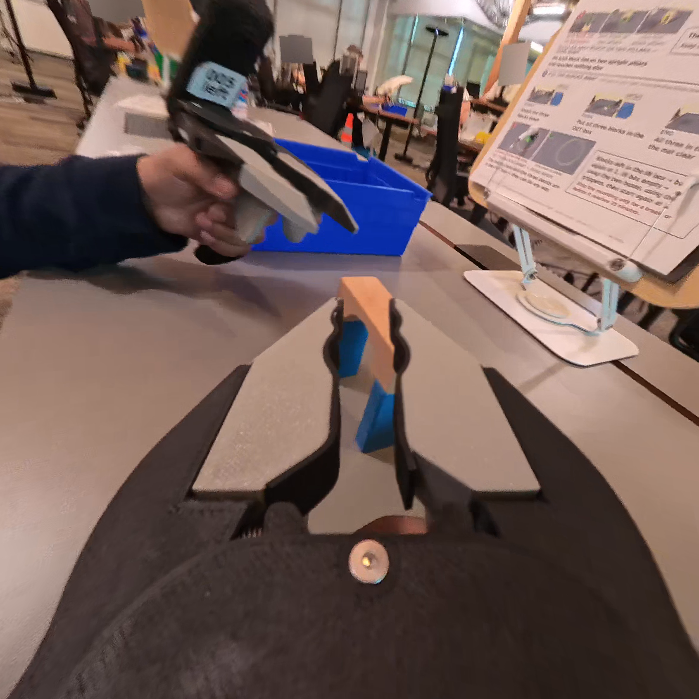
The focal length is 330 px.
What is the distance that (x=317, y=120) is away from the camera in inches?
89.05

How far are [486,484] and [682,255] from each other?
0.34 m

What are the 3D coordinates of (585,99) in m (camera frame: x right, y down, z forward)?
(0.265, -0.280, 0.343)

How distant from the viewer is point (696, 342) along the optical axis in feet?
4.57

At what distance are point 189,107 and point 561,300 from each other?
54.1 centimetres

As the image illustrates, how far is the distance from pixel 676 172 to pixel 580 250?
0.10 meters

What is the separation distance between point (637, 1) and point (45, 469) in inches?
25.14

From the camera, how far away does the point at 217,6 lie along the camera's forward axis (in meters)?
0.22

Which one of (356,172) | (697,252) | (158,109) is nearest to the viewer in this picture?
(697,252)

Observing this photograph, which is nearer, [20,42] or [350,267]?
[350,267]

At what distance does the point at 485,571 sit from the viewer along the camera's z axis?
1.94 inches

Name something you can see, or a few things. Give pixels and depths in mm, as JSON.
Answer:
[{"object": "white stand", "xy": [550, 322], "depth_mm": 448}, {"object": "arch", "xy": [370, 331], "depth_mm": 210}, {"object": "blue bin", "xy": [357, 202], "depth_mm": 427}]

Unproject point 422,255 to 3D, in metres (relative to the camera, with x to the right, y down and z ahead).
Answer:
(0.126, -0.160, 0.550)

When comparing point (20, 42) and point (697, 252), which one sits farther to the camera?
point (20, 42)

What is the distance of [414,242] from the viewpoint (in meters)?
0.59

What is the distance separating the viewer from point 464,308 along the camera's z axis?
0.44 m

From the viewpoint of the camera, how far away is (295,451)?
2.85 inches

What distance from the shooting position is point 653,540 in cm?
22.7
